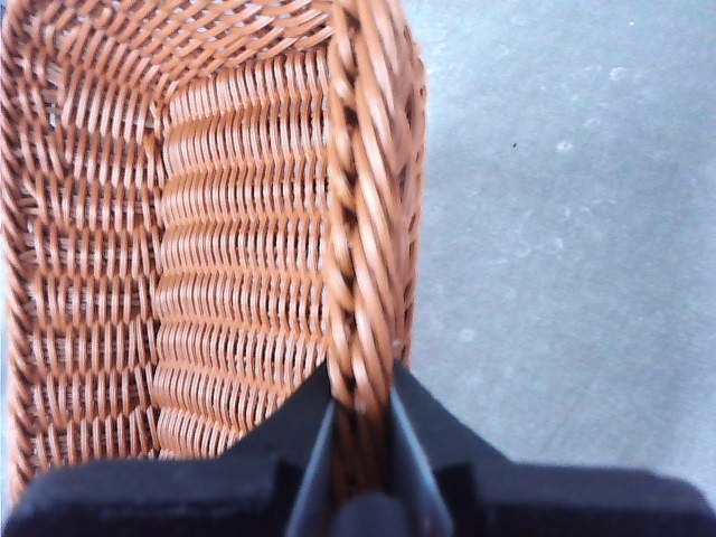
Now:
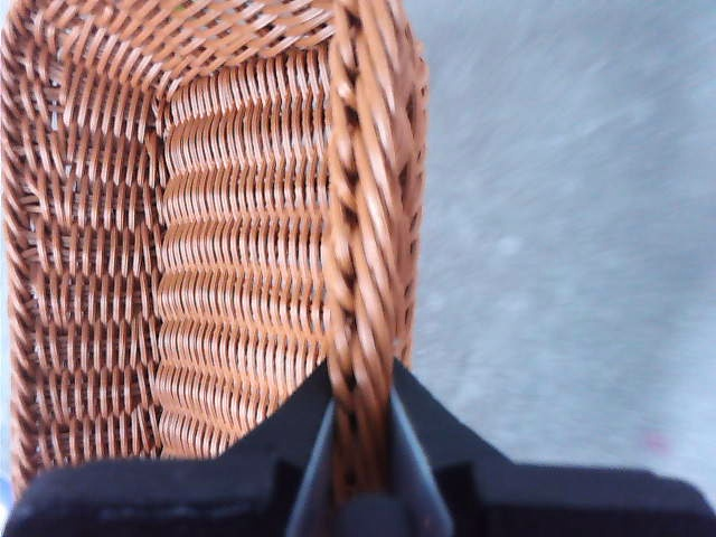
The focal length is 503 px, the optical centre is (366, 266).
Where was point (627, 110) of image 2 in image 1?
[546, 242]
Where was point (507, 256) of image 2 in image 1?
[465, 341]
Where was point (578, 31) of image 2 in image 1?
[512, 189]
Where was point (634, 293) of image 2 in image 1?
[557, 370]
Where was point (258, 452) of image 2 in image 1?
on the gripper
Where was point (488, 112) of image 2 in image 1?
[450, 238]
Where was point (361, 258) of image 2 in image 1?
moved
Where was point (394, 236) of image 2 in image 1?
moved
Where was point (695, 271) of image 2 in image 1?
[598, 355]
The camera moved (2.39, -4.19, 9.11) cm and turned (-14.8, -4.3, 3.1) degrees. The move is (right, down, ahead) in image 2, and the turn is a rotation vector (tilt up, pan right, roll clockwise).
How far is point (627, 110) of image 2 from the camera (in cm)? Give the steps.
Match in image 1: (546, 242)
Lens distortion: small
Without the rotation = (546, 242) rotated by (14.8, 4.3, -3.1) degrees = (595, 92)
Shift in x = 595 - 627 = -32 px
Pixels from centre = 595 - 366 = 229 px
Depth = (focal length · move right - pixels from centre · move ahead) / shift = (503 · 2.39 - 229 · 9.11) / (-32) = (1202.17 - 2086.19) / (-32) = -884.02 / (-32) = 27.6 cm
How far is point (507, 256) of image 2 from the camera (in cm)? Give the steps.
Match in image 1: (465, 341)
Lens distortion: small
Without the rotation = (465, 341) rotated by (14.8, 4.3, -3.1) degrees = (505, 204)
Shift in y = 204 - 256 = -52 px
Pixels from centre = 204 - 266 = -62 px
Depth = (focal length · move down - pixels from centre · move ahead) / shift = (503 · (-4.19) - (-62) · 9.11) / (-52) = (-2107.57 - (-564.82)) / (-52) = -1542.75 / (-52) = 29.7 cm
